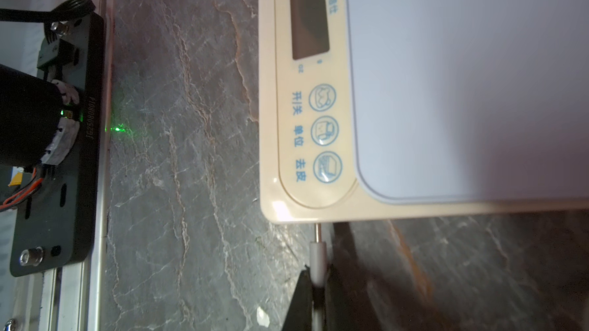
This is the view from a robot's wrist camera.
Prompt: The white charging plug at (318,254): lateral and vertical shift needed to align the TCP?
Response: 0.2cm right, 1.6cm up.

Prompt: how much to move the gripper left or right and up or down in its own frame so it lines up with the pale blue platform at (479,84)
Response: 5.3cm right, 7.6cm up.

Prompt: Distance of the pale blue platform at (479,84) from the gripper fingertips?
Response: About 9.3cm.

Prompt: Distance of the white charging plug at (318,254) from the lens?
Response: About 8.9cm.

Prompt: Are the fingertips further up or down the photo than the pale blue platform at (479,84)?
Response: Down.

